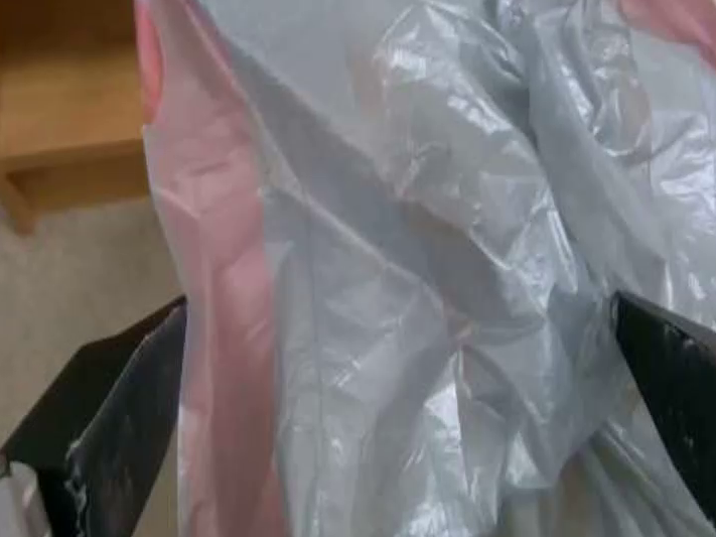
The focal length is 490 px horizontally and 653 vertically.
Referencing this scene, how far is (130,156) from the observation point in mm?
415

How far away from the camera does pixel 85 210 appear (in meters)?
0.435

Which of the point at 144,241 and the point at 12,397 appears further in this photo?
the point at 144,241

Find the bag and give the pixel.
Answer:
(422, 235)

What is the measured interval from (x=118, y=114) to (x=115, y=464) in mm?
374

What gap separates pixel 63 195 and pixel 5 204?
42 mm

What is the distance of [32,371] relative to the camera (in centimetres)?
37.6

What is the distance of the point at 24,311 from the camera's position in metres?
0.393

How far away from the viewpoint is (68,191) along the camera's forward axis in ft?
1.378

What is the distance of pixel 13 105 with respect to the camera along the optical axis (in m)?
0.389

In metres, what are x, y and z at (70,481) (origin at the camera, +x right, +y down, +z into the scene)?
(-0.042, 0.023, 0.071)

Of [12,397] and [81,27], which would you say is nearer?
[12,397]

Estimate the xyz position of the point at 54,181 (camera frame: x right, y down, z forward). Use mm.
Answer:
(-251, -54, 408)

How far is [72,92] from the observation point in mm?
403

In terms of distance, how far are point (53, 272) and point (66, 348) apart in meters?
0.055

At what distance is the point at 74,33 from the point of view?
429 millimetres

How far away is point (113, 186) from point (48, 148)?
0.060 metres
